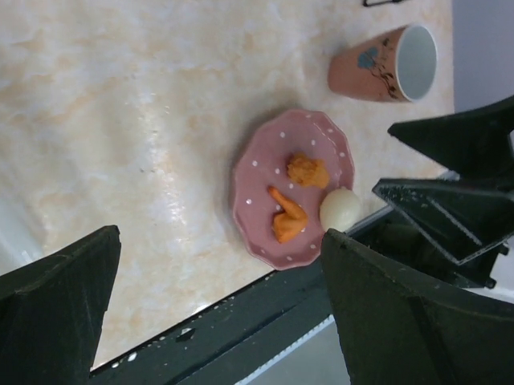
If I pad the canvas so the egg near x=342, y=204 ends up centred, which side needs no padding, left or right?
left

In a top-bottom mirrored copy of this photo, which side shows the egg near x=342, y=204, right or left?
right

